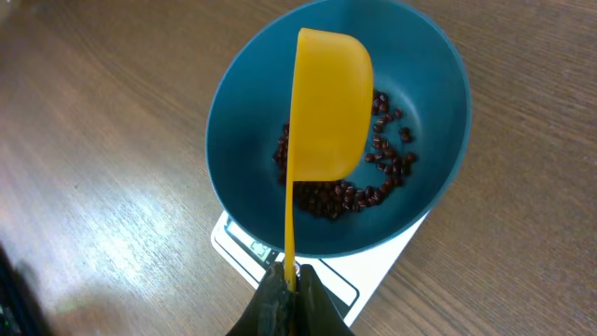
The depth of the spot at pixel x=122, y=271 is 14.2 in.
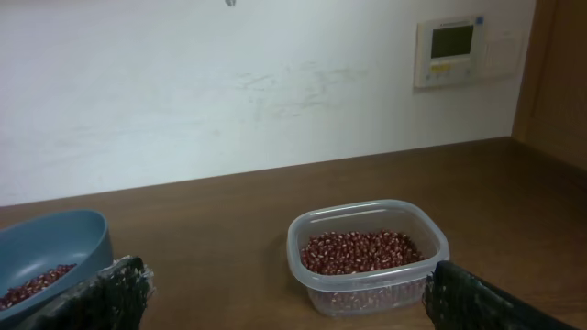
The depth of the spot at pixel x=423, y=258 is 12.8 in.
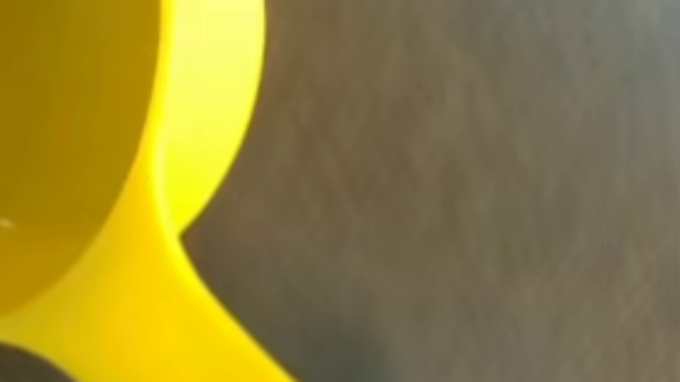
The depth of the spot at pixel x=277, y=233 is 5.0 in.
